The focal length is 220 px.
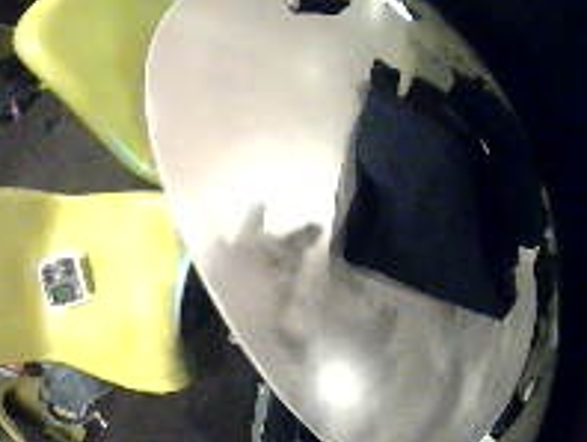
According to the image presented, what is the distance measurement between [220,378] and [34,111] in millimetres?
2246

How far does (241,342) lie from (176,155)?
0.552 ft

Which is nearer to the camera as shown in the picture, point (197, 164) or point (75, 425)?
point (197, 164)

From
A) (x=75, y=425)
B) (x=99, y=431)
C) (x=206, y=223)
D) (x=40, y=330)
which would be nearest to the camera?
(x=206, y=223)

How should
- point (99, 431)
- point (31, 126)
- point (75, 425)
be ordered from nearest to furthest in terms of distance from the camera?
point (75, 425), point (99, 431), point (31, 126)

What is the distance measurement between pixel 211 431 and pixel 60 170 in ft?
5.72

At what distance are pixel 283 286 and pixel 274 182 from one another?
0.271 ft

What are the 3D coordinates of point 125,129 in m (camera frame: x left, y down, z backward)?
(0.260, -0.187, -0.322)

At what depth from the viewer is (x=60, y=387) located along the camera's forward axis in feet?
1.31

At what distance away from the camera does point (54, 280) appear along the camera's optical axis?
325mm

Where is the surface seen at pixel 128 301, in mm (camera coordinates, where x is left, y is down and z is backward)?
(369, 175, -395)

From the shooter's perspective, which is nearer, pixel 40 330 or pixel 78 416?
pixel 40 330

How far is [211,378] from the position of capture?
2.649ft

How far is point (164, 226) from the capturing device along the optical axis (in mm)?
454

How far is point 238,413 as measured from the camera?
0.81 meters

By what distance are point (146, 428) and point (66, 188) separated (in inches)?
58.22

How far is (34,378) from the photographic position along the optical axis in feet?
1.13

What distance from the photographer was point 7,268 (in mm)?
221

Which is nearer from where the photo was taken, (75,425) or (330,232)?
(330,232)

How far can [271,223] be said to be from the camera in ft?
0.60

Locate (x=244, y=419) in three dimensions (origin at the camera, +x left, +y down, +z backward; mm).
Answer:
(124, 929, -806)

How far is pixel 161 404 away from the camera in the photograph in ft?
2.28

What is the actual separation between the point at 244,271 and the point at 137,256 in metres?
0.41
